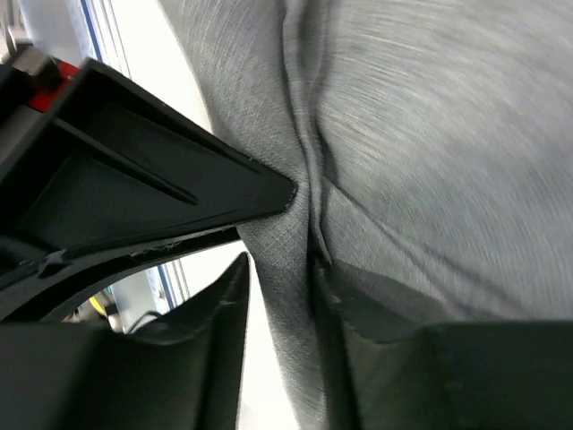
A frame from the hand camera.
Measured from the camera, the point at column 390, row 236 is 116 millimetres away.
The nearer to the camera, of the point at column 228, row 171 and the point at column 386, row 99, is the point at column 386, row 99.
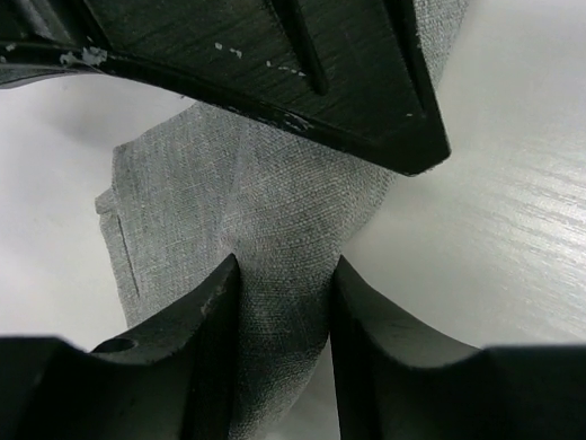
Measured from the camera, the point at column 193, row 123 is 181 millimetres away.
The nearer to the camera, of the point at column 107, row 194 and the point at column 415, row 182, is the point at column 415, row 182.
